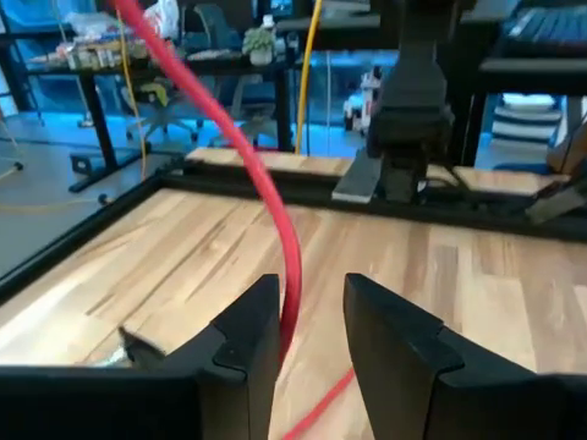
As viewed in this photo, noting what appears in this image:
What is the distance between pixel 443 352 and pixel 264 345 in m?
0.03

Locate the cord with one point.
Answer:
(237, 135)

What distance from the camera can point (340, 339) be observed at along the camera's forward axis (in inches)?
13.50

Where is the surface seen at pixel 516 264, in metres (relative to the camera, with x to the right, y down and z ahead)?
(0.231, 0.047, 0.425)

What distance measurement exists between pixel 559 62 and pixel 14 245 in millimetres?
2454

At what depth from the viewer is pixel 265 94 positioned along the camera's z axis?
282.2 cm

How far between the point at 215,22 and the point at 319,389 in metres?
2.91

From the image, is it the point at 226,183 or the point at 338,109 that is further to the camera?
the point at 338,109

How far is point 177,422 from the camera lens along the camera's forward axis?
0.04m

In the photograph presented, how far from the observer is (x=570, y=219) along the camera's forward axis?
45.7 centimetres

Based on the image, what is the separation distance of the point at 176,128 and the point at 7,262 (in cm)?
204.8

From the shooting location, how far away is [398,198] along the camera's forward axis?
1.651 feet

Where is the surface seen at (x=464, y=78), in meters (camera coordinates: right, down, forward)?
(0.324, -0.269, 0.776)

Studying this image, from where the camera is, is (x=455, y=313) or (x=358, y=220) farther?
(x=358, y=220)

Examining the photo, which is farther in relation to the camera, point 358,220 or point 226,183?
point 226,183

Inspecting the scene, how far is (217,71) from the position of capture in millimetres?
1882

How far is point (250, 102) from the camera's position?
2.88m

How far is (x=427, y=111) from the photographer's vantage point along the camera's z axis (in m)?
0.43
